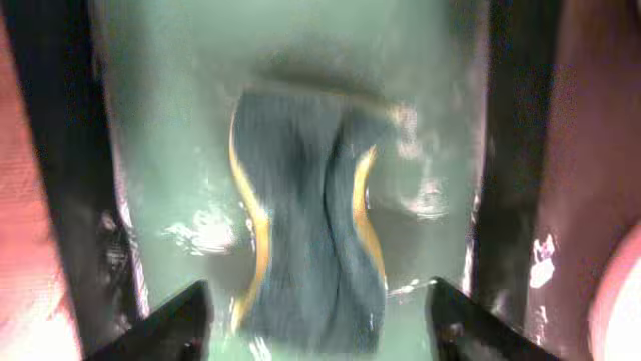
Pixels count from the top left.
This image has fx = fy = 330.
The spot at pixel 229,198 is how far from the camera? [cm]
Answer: 15.5 cm
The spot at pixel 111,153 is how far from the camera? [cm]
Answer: 14.8 cm
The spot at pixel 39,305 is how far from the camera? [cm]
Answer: 16.8 cm
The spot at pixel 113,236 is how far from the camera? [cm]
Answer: 15.2 cm
